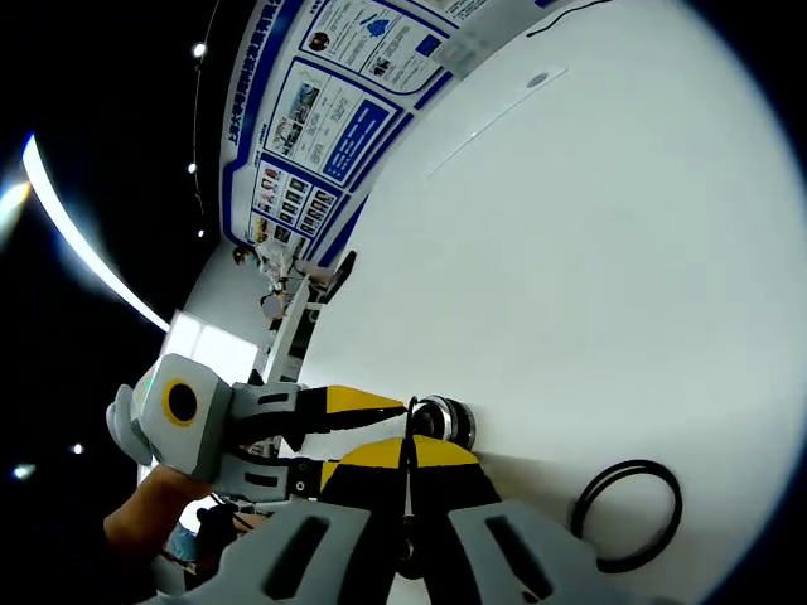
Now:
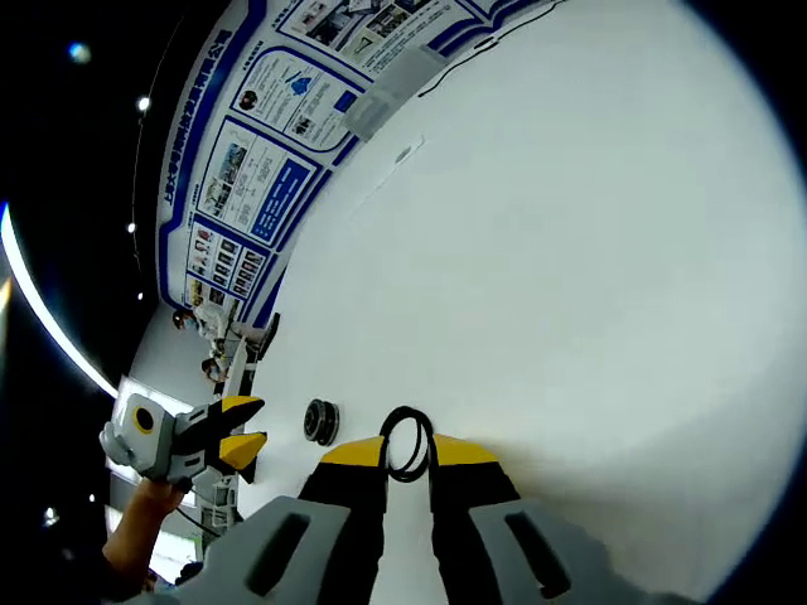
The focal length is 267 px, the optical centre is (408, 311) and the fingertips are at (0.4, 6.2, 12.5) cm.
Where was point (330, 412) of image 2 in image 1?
[461, 413]
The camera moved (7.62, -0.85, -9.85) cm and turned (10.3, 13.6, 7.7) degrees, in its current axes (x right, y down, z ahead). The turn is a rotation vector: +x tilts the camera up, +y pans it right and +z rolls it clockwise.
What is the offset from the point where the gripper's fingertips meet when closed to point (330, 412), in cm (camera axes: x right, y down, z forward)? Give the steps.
Match in image 1: (461, 413)
Lens distortion: too large to triangulate
Depth: about 21.8 cm
Right of the camera: about -6.9 cm
Down from the camera: about 9.0 cm
Offset = (right, down, depth) - fingertips = (-6.9, 9.0, 21.8) - (0.4, 6.2, 12.5) = (-7.3, 2.8, 9.3) cm
If I closed now, would that point be between the fingertips? no
